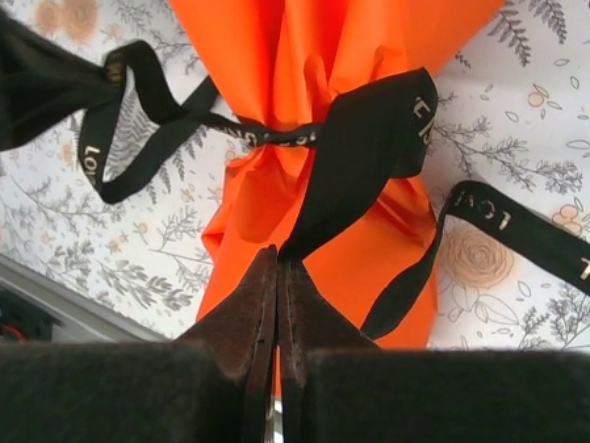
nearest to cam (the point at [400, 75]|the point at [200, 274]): the point at [400, 75]
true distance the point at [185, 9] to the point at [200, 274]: 20.6 centimetres
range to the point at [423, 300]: 28.3 centimetres
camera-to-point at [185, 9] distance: 28.5 centimetres
